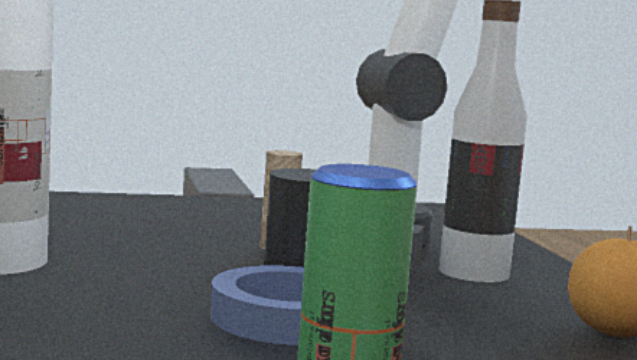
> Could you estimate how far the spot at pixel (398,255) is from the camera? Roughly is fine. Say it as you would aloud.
forty-eight centimetres
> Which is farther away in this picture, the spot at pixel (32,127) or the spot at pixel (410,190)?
the spot at pixel (32,127)
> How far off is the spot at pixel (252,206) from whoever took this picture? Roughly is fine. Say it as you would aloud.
one hundred eight centimetres
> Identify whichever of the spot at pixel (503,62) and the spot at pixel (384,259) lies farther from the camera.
the spot at pixel (503,62)
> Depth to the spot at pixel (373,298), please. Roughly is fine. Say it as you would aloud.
forty-eight centimetres
